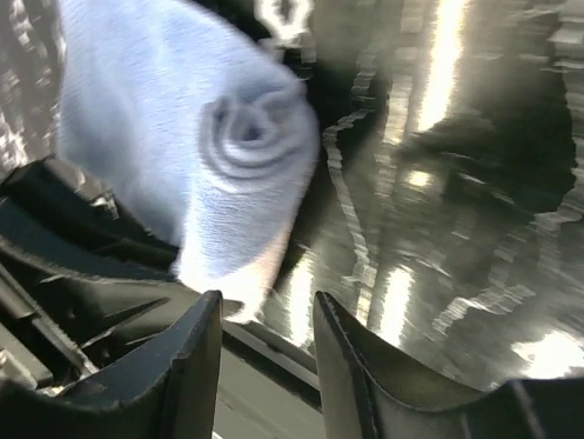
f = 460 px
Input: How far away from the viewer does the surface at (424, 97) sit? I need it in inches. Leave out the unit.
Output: 5.9
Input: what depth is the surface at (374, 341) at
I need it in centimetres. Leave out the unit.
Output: 9.8
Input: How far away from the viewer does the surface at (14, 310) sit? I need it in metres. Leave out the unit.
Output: 0.198
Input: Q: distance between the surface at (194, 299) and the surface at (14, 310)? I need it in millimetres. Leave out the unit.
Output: 81
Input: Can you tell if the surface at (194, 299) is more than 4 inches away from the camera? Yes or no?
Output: Yes.
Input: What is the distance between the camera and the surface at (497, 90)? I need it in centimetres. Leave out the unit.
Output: 13.5
